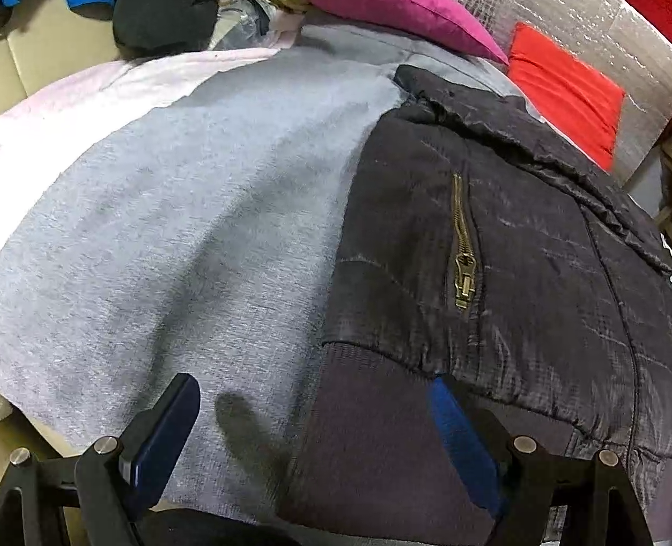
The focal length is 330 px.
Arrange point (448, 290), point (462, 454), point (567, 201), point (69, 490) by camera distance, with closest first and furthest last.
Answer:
point (69, 490) → point (462, 454) → point (448, 290) → point (567, 201)

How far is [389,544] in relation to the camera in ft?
0.32

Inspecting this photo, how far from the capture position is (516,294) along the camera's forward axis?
6.37 inches

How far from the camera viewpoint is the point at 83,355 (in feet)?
0.36

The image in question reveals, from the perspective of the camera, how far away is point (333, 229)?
0.592 feet

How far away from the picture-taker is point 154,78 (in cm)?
29.2

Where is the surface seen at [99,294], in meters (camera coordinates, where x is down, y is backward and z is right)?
(0.009, -0.126, -0.111)

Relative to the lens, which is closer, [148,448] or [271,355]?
[148,448]

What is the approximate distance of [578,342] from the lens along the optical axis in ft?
0.51

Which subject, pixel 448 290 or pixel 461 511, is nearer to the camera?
pixel 461 511

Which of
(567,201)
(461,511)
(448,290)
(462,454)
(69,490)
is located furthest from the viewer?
(567,201)

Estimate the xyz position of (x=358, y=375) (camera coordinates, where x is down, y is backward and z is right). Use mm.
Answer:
(38, -118, 9)

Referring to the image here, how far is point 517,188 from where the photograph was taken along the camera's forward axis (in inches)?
10.32

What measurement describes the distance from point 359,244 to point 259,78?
29.2 cm

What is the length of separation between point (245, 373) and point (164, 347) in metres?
0.04

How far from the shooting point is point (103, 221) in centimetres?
15.3

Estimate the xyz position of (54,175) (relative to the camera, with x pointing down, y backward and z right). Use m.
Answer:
(-0.077, -0.171, -0.206)

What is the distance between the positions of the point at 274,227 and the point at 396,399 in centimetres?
10.6

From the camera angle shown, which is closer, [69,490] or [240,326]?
[69,490]

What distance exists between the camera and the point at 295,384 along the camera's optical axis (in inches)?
4.93

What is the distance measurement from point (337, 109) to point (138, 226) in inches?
9.02

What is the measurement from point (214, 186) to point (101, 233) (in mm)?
74

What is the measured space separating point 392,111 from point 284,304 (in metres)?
0.21
